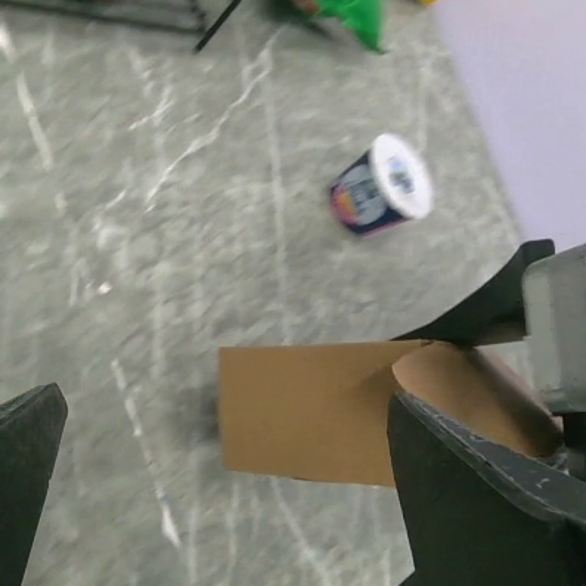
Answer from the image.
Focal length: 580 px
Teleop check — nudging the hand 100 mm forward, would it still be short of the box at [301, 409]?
no
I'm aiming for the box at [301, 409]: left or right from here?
right
